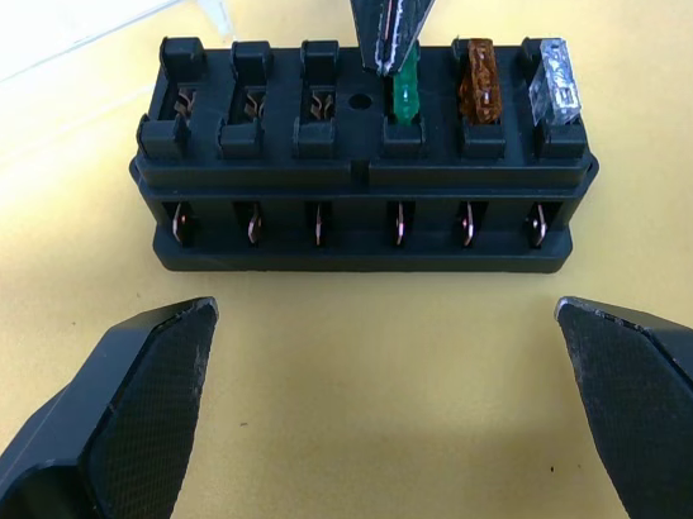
The camera depth at pixel (328, 444) is 99 millimeters.
A straight line from pixel (138, 405) to pixel (502, 118) would be 86 millimeters long.
The camera sees pixel (138, 405) at a depth of 65 millimeters.
The distance from pixel (384, 431) to pixel (324, 246) is 41 millimeters.
In this image, the depth of pixel (324, 246) is roughly 112 millimeters.
Seen from the camera, pixel (384, 431) lies at a depth of 100 millimeters.
From the viewpoint of this photo, pixel (604, 271) is 115 millimeters away.
